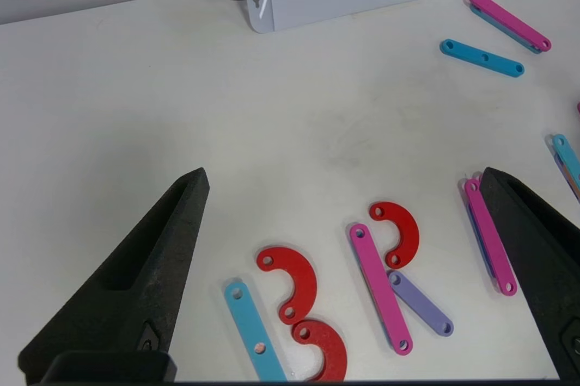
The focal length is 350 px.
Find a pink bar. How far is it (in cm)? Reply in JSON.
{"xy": [359, 232], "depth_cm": 34.8}
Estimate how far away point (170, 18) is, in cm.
35.6
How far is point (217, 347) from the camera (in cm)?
29.9
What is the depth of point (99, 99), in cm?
32.1
